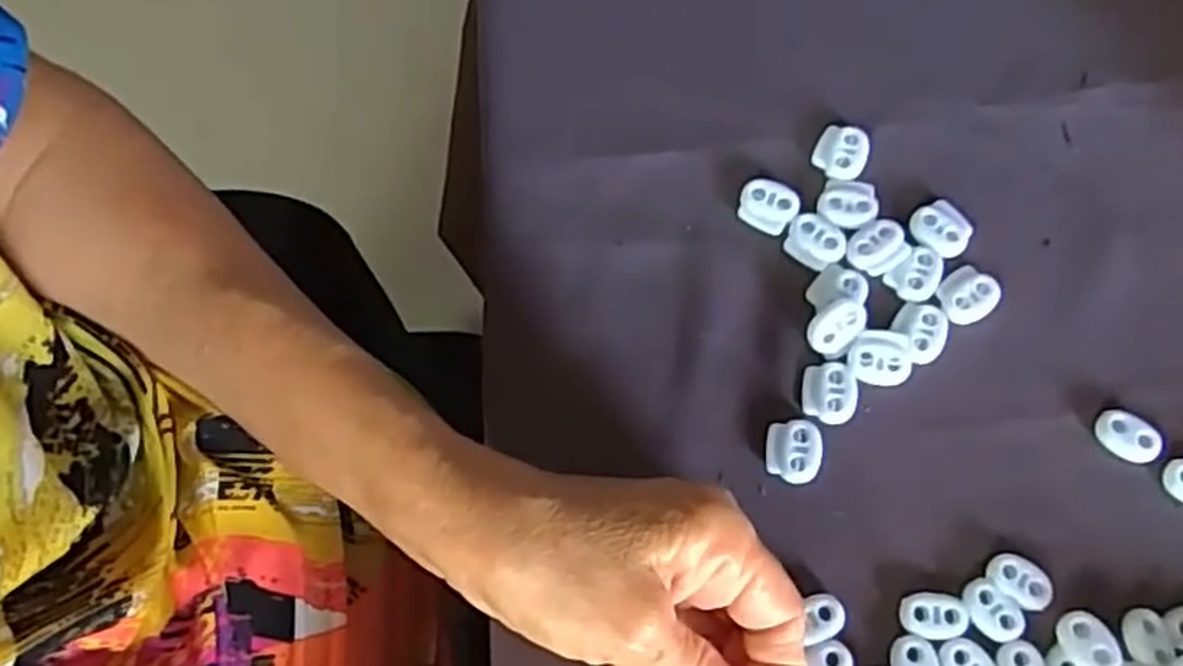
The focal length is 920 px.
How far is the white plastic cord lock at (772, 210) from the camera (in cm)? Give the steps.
Opposite edges: (739, 194), (796, 218)
Real span ≈ 2.3 cm
Apparent span = sqrt((796 - 739)^2 + (218 - 194)^2) = 62 px
Depth = focal length * real span / apparent span = 920 * 2.3 / 62 = 34.1 cm
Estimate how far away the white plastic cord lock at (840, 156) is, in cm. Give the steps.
Opposite edges: (811, 153), (869, 153)
Real span ≈ 2.2 cm
Apparent span = 869 - 811 = 58 px
Depth = focal length * real span / apparent span = 920 * 2.2 / 58 = 34.9 cm
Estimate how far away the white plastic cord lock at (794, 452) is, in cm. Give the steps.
Opposite edges: (794, 418), (794, 485)
Real span ≈ 2.4 cm
Apparent span = 485 - 418 = 67 px
Depth = focal length * real span / apparent span = 920 * 2.4 / 67 = 33.0 cm
